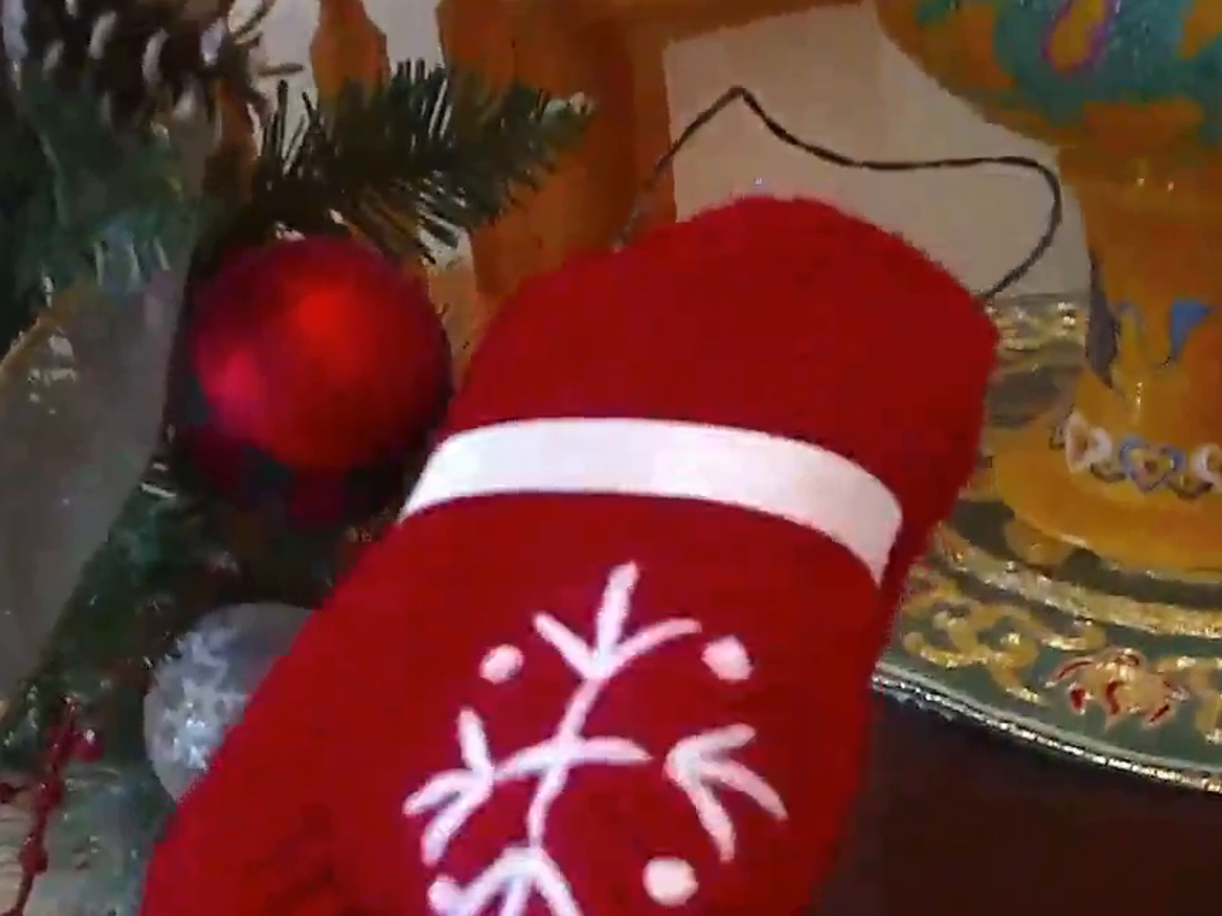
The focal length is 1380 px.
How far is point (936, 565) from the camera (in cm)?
32.5
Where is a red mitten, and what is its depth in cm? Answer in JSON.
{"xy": [552, 770], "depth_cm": 10.3}
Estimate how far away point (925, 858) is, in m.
0.249
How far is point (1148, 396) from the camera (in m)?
0.316
